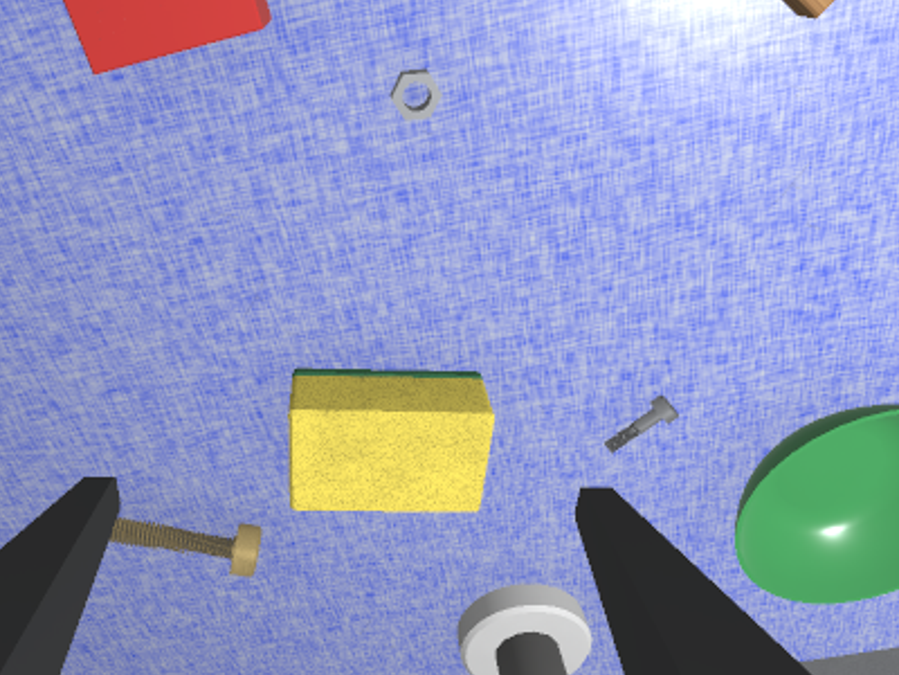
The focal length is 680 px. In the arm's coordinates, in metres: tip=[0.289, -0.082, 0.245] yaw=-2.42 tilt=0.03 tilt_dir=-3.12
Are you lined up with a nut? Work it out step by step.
Nut: pixel (421, 109)
Where the gripper would land: (343, 158)
Error right in the picture ≈ 0.035 m
Error up in the picture ≈ 0.026 m
Picture right, in the arm's axes = (cos(yaw), sin(yaw)) = (cos(-2.42), sin(-2.42)) = (-0.751, -0.661)
Picture up, in the arm's axes = (-sin(yaw), cos(yaw)) = (0.661, -0.751)
Move = error right * picture right + error up * picture up = 0.035 * (-0.751, -0.661) + 0.026 * (0.661, -0.751) = (-0.009, -0.043) m
Goal = tip + move = (0.289, -0.082) + (-0.009, -0.043) = (0.280, -0.125) m
Length of the move = sqrt((-0.009)^2 + (-0.043)^2) = 0.044 m
Lined up (within 0.02 m)? 0.044 >= 0.02, so no
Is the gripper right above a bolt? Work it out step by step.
Bolt: pixel (643, 424)
Where the gripper would land: (343, 158)
Error right in the picture ≈ 0.172 m
Error up in the picture ≈ -0.146 m
Picture right, in the arm's axes = (cos(yaw), sin(yaw)) = (cos(-2.42), sin(-2.42)) = (-0.751, -0.661)
Picture up, in the arm's axes = (-sin(yaw), cos(yaw)) = (0.661, -0.751)
Move = error right * picture right + error up * picture up = 0.172 * (-0.751, -0.661) + (-0.146) * (0.661, -0.751) = (-0.226, -0.004) m
Goal = tip + move = (0.289, -0.082) + (-0.226, -0.004) = (0.063, -0.086) m
Length of the move = sqrt((-0.226)^2 + (-0.004)^2) = 0.226 m
Lined up (within 0.02 m)? 0.226 >= 0.02, so no
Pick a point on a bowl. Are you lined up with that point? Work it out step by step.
Bowl: pixel (870, 502)
Where the gripper would land: (343, 158)
Error right in the picture ≈ 0.331 m
Error up in the picture ≈ -0.210 m
Picture right, in the arm's axes = (cos(yaw), sin(yaw)) = (cos(-2.42), sin(-2.42)) = (-0.751, -0.661)
Picture up, in the arm's axes = (-sin(yaw), cos(yaw)) = (0.661, -0.751)
Move = error right * picture right + error up * picture up = 0.331 * (-0.751, -0.661) + (-0.210) * (0.661, -0.751) = (-0.387, -0.061) m
Goal = tip + move = (0.289, -0.082) + (-0.387, -0.061) = (-0.098, -0.143) m
Length of the move = sqrt((-0.387)^2 + (-0.061)^2) = 0.392 m
Lined up (within 0.02 m)? 0.392 >= 0.02, so no
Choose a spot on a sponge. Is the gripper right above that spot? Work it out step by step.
Sponge: pixel (387, 439)
Where the gripper would land: (343, 158)
Error right in the picture ≈ 0.024 m
Error up in the picture ≈ -0.133 m
Picture right, in the arm's axes = (cos(yaw), sin(yaw)) = (cos(-2.42), sin(-2.42)) = (-0.751, -0.661)
Picture up, in the arm's axes = (-sin(yaw), cos(yaw)) = (0.661, -0.751)
Move = error right * picture right + error up * picture up = 0.024 * (-0.751, -0.661) + (-0.133) * (0.661, -0.751) = (-0.106, 0.084) m
Goal = tip + move = (0.289, -0.082) + (-0.106, 0.084) = (0.183, 0.002) m
Length of the move = sqrt((-0.106)^2 + 0.084^2) = 0.135 m
Lined up (within 0.02 m)? 0.135 >= 0.02, so no
